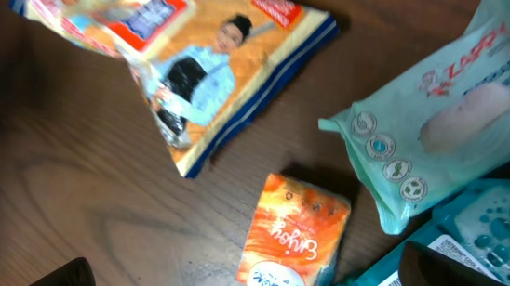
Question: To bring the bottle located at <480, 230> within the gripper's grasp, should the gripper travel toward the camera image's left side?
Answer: No

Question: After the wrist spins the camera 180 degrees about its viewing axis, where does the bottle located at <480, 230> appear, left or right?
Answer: Left

